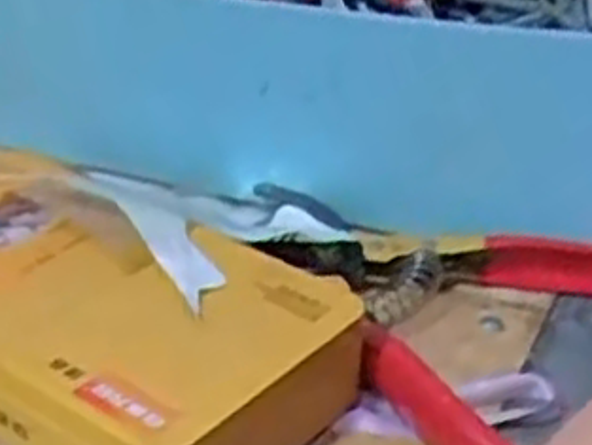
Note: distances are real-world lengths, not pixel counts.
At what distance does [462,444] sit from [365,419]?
0.115ft

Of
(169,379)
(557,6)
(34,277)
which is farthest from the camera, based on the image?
(557,6)

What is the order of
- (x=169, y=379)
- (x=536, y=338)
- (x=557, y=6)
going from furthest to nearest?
(x=557, y=6)
(x=536, y=338)
(x=169, y=379)

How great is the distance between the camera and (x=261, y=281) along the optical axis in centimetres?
40.5

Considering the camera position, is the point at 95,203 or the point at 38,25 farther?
the point at 38,25

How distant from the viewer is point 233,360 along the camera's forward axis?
364 mm

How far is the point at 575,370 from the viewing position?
16.72 inches

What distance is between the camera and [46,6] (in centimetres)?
47.6

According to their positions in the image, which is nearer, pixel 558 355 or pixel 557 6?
pixel 558 355

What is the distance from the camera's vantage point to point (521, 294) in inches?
18.37

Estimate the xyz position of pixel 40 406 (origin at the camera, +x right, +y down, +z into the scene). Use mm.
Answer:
(-79, 57, 355)

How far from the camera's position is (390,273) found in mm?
462

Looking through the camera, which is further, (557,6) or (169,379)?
(557,6)

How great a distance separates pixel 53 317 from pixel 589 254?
0.208 meters

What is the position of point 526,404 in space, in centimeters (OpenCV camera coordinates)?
(7.8, 6.2, 40.7)

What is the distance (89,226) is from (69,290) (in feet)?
0.114

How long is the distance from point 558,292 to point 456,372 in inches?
2.58

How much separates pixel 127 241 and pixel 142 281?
0.056 ft

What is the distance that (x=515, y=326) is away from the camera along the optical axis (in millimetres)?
451

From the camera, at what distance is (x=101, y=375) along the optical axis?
356 mm

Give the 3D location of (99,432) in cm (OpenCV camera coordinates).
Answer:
(-5.8, 6.2, 33.9)

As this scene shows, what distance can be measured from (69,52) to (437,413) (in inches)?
8.60

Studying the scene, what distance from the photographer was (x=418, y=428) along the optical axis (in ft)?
1.300
